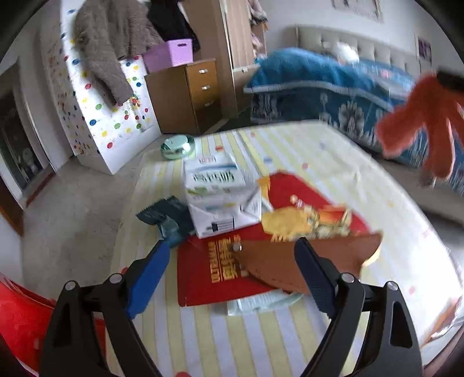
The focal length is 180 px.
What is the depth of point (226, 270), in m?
0.142
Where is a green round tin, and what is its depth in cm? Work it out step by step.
Position in the image: (177, 143)
Endpoints: (160, 150), (195, 144)
Size in the image = √((195 - 160)² + (150 - 144)²) = 36 px
Actual size ≈ 6.6 cm
Depth = focal length · actual size / size in the image = 180 · 6.6 / 36 = 33.0 cm
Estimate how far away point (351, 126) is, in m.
0.428
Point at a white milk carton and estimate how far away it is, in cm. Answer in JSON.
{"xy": [220, 194], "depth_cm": 15.4}
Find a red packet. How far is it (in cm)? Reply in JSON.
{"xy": [226, 269], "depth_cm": 14.3}
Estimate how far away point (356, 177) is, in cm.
22.7
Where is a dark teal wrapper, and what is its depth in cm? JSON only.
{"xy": [168, 217], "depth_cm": 17.8}
